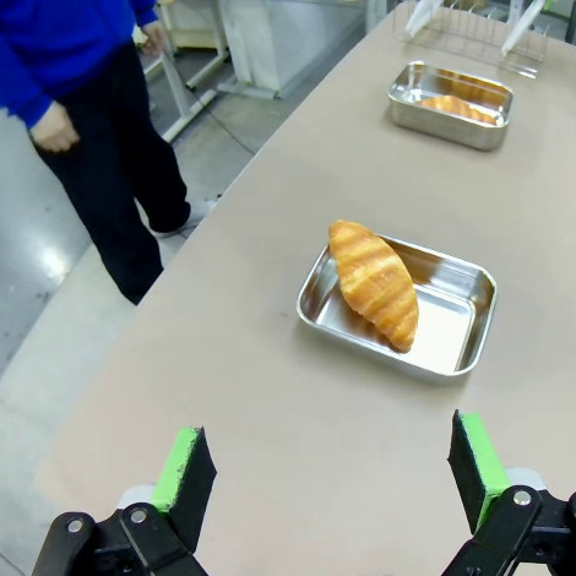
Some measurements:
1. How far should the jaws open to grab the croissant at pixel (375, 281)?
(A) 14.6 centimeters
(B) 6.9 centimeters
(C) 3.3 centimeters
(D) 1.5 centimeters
(B)
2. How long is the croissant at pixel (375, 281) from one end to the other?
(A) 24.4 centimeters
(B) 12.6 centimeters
(B)
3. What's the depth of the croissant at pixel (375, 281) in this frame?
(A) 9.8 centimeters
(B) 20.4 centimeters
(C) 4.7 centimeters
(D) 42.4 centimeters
(D)
